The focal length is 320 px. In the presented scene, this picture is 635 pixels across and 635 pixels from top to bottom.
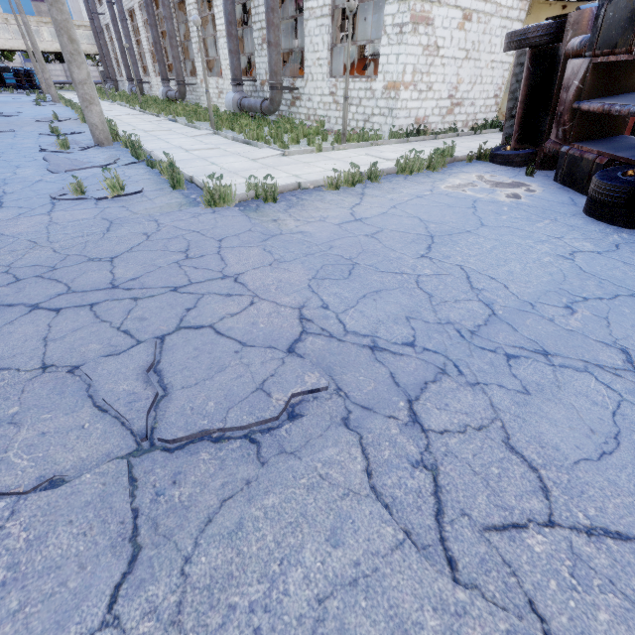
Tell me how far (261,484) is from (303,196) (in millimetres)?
5058

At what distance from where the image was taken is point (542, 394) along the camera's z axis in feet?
6.94

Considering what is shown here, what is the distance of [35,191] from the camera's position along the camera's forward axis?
18.6 ft

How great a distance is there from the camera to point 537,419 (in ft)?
6.42

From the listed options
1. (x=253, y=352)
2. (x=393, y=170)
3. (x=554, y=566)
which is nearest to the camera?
(x=554, y=566)

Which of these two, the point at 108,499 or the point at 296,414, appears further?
the point at 296,414

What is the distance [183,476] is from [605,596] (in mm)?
1915

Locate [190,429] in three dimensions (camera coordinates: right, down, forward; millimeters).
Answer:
(-722, 637, 1812)

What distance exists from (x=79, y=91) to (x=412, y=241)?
1049 cm

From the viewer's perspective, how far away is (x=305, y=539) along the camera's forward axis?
4.56ft

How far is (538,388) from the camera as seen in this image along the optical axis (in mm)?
2156

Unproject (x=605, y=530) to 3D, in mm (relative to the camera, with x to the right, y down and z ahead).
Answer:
(1335, 986, 1471)

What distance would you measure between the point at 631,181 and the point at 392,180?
12.4ft

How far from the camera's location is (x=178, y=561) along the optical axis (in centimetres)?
135

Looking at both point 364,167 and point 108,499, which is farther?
point 364,167

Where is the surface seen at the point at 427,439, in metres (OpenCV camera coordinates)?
(0.63, 0.70, 1.84)

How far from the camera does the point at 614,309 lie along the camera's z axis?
2.94 metres

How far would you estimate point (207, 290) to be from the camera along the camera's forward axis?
3.10 m

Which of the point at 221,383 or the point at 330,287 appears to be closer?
the point at 221,383

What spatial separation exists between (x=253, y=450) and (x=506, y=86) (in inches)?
707

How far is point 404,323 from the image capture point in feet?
8.90

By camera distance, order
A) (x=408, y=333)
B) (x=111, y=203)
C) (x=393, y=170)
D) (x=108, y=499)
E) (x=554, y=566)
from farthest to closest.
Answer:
1. (x=393, y=170)
2. (x=111, y=203)
3. (x=408, y=333)
4. (x=108, y=499)
5. (x=554, y=566)

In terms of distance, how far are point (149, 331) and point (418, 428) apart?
2152 mm
